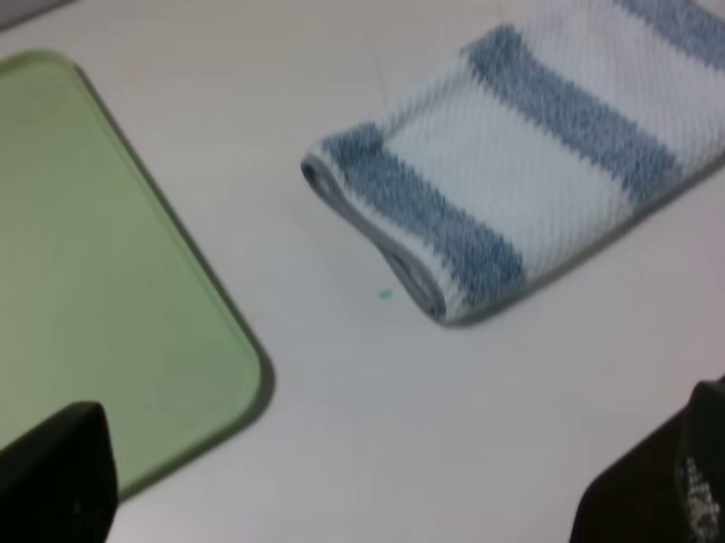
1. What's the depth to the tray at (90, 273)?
Roughly 18.0 inches
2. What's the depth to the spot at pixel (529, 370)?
Roughly 16.3 inches
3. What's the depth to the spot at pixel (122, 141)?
Roughly 20.4 inches
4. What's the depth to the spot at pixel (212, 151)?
Roughly 20.1 inches
